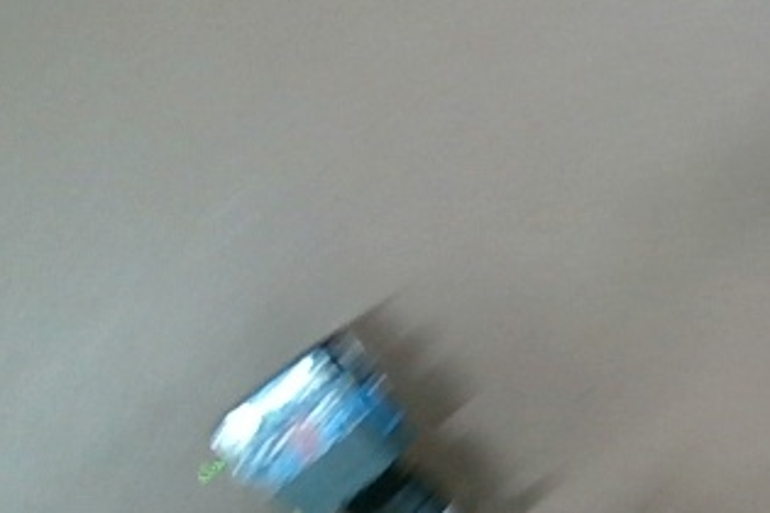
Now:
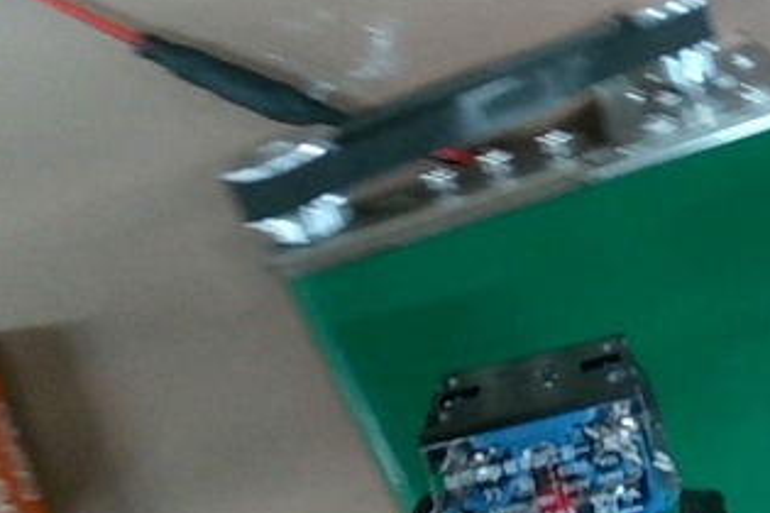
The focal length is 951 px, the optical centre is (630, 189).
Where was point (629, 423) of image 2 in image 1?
moved
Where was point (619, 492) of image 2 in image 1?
moved
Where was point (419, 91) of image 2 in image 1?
out of view
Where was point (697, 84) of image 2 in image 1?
out of view
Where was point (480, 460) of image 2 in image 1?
moved
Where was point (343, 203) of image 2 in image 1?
out of view
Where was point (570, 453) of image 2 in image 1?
moved
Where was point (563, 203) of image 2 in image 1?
out of view
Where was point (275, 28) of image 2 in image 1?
out of view
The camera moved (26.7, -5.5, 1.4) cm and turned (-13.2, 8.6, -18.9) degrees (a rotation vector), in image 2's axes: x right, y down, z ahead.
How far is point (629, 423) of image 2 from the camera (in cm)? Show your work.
Match in image 1: it moved, so can't triangulate
Depth by eye ≈ 14.8 cm
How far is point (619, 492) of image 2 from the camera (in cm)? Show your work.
Match in image 1: it moved, so can't triangulate
Depth by eye ≈ 14.1 cm
